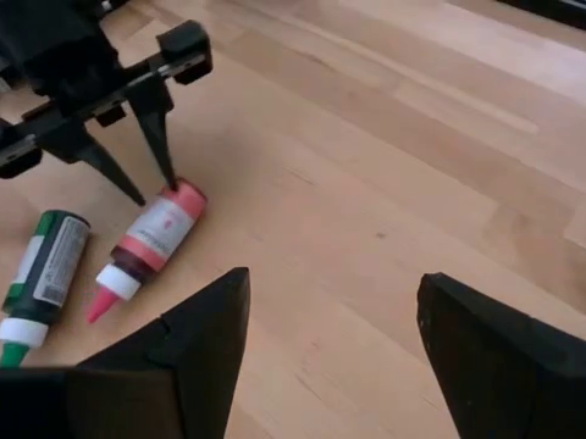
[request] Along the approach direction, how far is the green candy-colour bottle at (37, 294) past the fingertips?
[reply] Approx. 0.134 meters.
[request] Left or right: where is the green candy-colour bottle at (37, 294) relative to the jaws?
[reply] It's left for the green candy-colour bottle at (37, 294).
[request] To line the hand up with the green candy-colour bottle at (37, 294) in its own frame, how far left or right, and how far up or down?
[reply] The gripper should go 0.189 meters left and 0.087 meters down.
